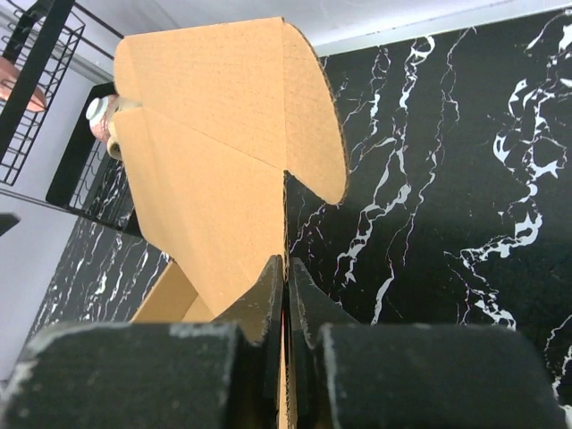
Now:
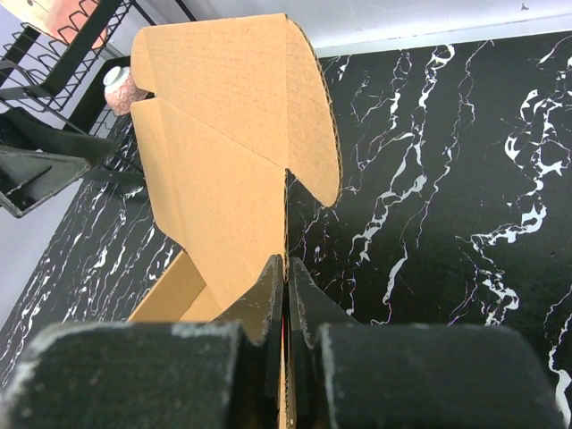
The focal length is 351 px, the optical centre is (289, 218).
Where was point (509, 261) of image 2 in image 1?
[503, 279]
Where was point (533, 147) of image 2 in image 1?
[524, 146]
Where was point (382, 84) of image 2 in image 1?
[361, 85]
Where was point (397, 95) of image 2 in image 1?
[376, 96]
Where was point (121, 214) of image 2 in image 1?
[117, 239]
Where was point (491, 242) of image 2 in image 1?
[482, 258]
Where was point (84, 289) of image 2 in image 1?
[87, 316]
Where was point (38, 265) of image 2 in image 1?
[47, 293]
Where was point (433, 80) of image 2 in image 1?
[414, 77]
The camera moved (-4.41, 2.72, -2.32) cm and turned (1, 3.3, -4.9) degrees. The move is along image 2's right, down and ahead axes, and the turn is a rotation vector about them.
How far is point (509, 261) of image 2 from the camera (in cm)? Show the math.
In image 1: (503, 279)
Lens distortion: small
Corrected for the turn = (503, 279) rotated by (-1, -3.3, 4.9) degrees = (471, 300)
Parallax in y = 300 - 261 = 39 px
Pixels from centre = 300 - 218 = 82 px
Depth = (focal length · move down - pixels from centre · move ahead) / parallax = (351 · 2.72 - 82 · (-2.32)) / 39 = (954.72 - (-190.24)) / 39 = 1144.96 / 39 = 29.4 cm
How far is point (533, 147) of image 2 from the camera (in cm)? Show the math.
In image 1: (524, 146)
Lens distortion: small
Corrected for the turn = (524, 146) rotated by (-1, -3.3, 4.9) degrees = (500, 173)
Parallax in x = 500 - 533 = -33 px
Pixels from centre = 500 - 289 = 211 px
Depth = (focal length · move right - pixels from centre · move ahead) / parallax = (351 · (-4.41) - 211 · (-2.32)) / (-33) = (-1547.91 - (-489.52)) / (-33) = -1058.39 / (-33) = 32.1 cm
